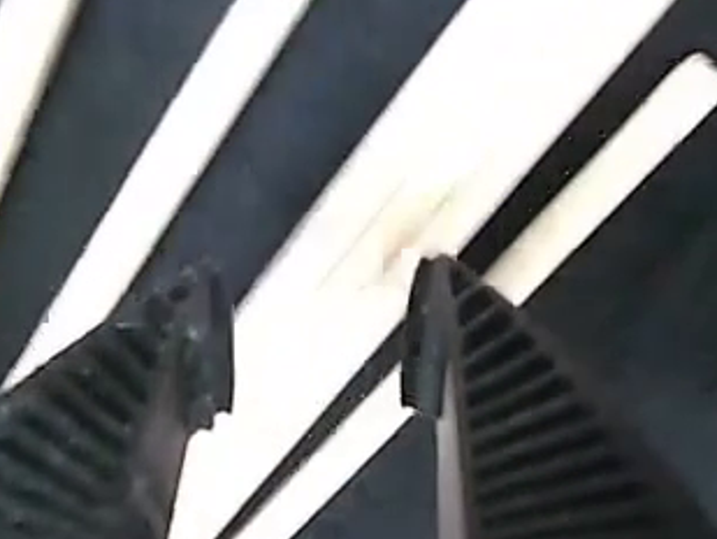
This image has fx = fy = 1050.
Operator: how far away is the loose chopsticks @ (541,38) from the camera in this shot
A) 25.6 centimetres
B) 11.8 centimetres
C) 5.4 centimetres
Robot: B) 11.8 centimetres
Operator: how far the spot at (133,403) from the loose chopsticks @ (541,38)
A) 12.8 centimetres
B) 27.8 centimetres
C) 5.9 centimetres
Robot: C) 5.9 centimetres
Operator: Now determine: the spot at (54,166) or the spot at (286,412), which is farther from the camera?
A) the spot at (286,412)
B) the spot at (54,166)
Robot: A) the spot at (286,412)
Operator: What's the distance to the spot at (133,403) from the camera position?
A) 21.6 centimetres
B) 10.7 centimetres
Robot: B) 10.7 centimetres
